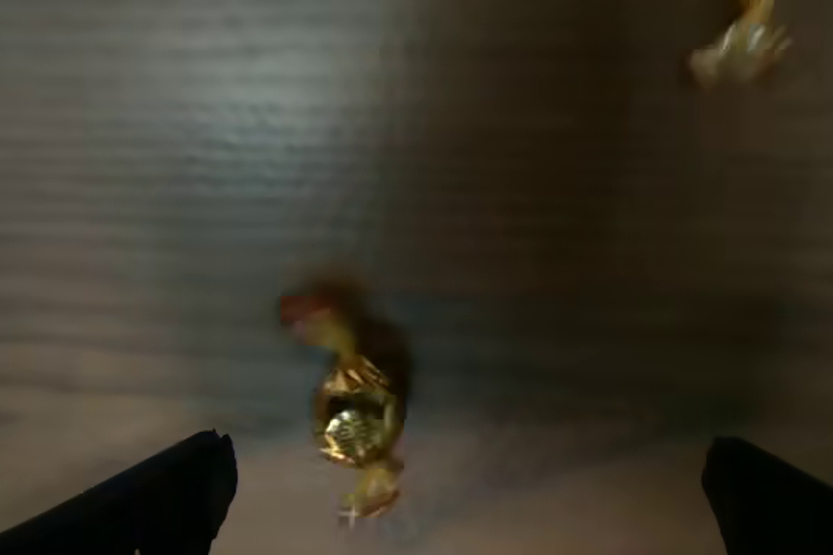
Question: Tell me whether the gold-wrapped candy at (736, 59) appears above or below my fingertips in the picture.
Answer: above

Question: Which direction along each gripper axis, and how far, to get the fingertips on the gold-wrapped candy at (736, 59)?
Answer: 2.0 inches to the right; 2.6 inches up; 1.5 inches forward

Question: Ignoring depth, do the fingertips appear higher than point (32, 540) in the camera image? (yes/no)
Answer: yes

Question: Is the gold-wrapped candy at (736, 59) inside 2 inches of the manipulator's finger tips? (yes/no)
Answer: no

